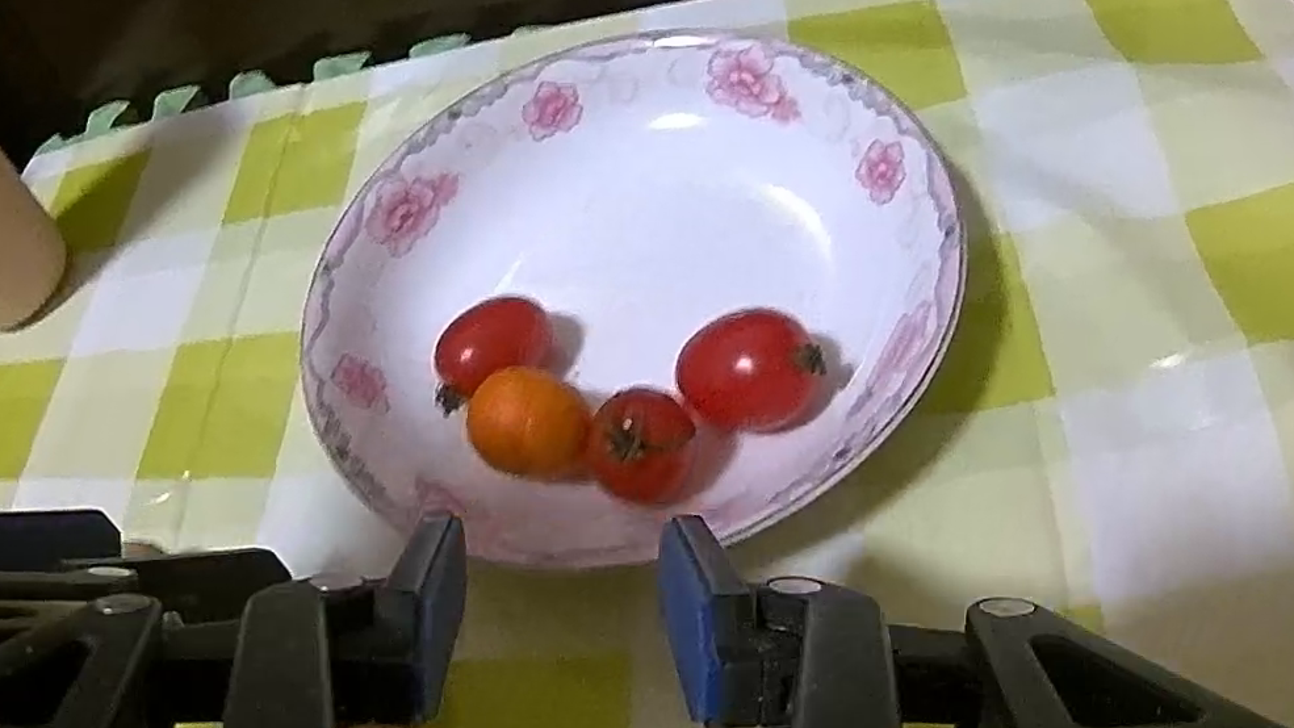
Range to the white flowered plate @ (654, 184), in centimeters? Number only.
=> 30.6
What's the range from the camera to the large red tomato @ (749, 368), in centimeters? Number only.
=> 22.7
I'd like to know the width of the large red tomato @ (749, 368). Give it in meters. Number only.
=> 0.032
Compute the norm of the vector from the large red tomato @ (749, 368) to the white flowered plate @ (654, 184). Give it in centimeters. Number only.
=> 9.6
